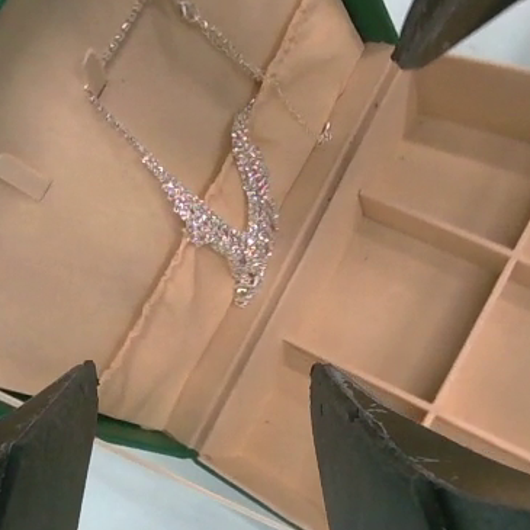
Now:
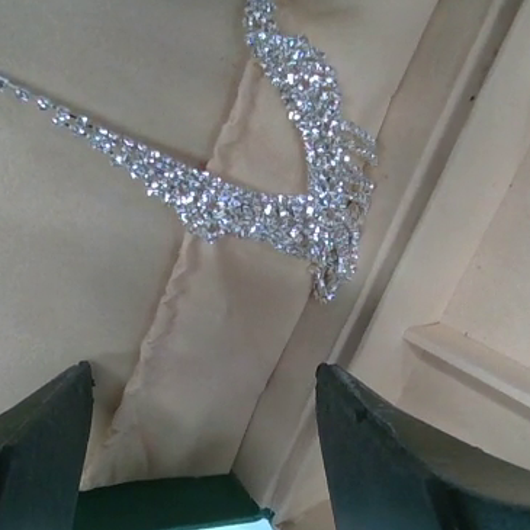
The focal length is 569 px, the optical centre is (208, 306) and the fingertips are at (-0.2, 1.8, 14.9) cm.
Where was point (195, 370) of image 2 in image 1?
[168, 331]
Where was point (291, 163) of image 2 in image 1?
[240, 213]
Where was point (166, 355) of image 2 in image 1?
[155, 316]
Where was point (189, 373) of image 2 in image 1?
[164, 333]
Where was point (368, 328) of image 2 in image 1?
[265, 328]
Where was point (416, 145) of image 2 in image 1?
[297, 222]
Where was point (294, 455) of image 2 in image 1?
[217, 404]
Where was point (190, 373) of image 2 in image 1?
[165, 333]
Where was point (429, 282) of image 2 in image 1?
[299, 306]
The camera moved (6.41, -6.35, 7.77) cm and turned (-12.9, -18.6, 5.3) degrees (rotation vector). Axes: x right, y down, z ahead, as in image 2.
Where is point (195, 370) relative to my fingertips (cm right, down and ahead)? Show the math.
Same point in image 1: (168, 331)
Lens distortion: small
Corrected for the turn = (168, 331) rotated by (12.9, 18.6, -5.3) degrees = (354, 194)
Parallax in y = 194 - 370 = -176 px
Pixels from centre = 194 - 306 = -112 px
Depth = (focal length × move down - pixels from centre × move ahead) / parallax = (569 × (-6.35) - (-112) × 7.77) / (-176) = (-3613.15 - (-870.24)) / (-176) = -2742.91 / (-176) = 15.6 cm
Right of the camera = (x - centre x) × depth / focal length = (195 - 208) × 15.6 / 569 = -0.4 cm
Down from the camera = (y - centre y) × depth / focal length = (370 - 306) × 15.6 / 569 = 1.8 cm
From the fingertips = (right, down, depth) - fingertips = (-0.4, 1.8, 15.6) - (-0.2, 1.8, 14.9) = (-0.2, 0.0, 0.7) cm
Would the fingertips close on that exact spot? yes
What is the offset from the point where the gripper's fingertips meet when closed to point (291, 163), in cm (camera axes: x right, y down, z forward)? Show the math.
Same point in image 1: (240, 213)
Lens distortion: small
Corrected for the turn = (240, 213) rotated by (12.9, 18.6, -5.3) degrees = (429, 48)
Parallax in x = 429 - 291 = 138 px
Pixels from centre = 429 - 208 = 221 px
Depth = (focal length × move right - pixels from centre × move ahead) / parallax = (569 × 6.41 - 221 × 7.77) / 138 = (3647.29 - 1717.17) / 138 = 1930.12 / 138 = 14.0 cm
Right of the camera = (x - centre x) × depth / focal length = (291 - 208) × 14.0 / 569 = 2.0 cm
Down from the camera = (y - centre y) × depth / focal length = (163 - 306) × 14.0 / 569 = -3.5 cm
From the fingertips = (right, down, depth) - fingertips = (2.0, -3.5, 14.0) - (-0.2, 1.8, 14.9) = (2.2, -5.3, -0.9) cm
Would the fingertips close on that exact spot? no
